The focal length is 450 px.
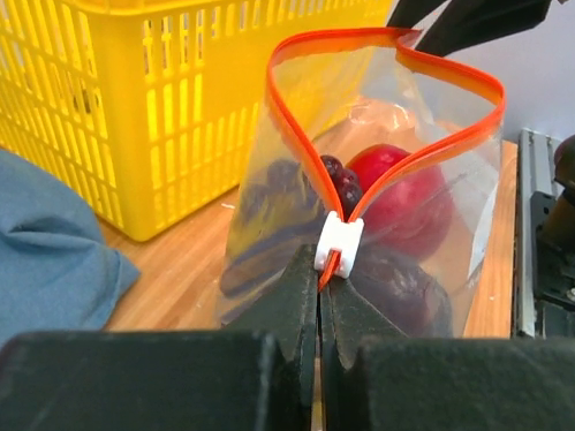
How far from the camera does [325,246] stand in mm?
118

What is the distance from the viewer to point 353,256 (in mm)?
116

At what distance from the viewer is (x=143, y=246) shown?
16.45 inches

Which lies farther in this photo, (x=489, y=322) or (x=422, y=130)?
(x=489, y=322)

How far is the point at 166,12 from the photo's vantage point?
275mm

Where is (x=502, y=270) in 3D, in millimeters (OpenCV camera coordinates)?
(225, 57, 454)

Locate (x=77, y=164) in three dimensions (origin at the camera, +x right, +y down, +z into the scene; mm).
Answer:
(-176, -43, 389)

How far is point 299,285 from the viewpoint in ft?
0.352

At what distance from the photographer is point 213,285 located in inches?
15.49

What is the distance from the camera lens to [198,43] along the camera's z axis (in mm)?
320

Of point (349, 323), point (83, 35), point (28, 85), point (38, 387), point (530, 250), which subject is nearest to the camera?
point (38, 387)

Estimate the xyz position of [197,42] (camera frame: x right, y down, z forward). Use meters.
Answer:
(-0.063, -0.123, 0.319)

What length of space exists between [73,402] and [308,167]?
0.117 metres

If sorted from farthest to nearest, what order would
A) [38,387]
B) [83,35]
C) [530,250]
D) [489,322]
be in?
[530,250], [489,322], [83,35], [38,387]

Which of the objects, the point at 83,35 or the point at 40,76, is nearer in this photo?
the point at 83,35

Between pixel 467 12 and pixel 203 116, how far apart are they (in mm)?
223

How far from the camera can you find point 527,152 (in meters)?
0.669

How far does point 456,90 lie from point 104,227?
0.334 m

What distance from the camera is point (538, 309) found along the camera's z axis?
1.375 ft

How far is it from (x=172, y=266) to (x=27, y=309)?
0.115 m

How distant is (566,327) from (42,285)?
44.4cm

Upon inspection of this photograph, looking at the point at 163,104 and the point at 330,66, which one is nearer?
the point at 330,66

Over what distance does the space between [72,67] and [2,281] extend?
157 mm
